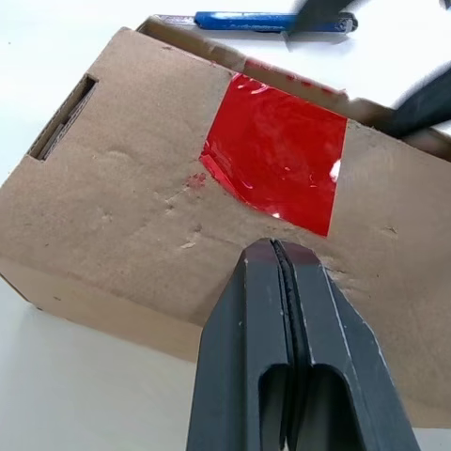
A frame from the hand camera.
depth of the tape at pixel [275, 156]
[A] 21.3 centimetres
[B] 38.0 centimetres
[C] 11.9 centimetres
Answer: [C] 11.9 centimetres
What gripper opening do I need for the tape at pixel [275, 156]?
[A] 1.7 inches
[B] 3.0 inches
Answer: [A] 1.7 inches
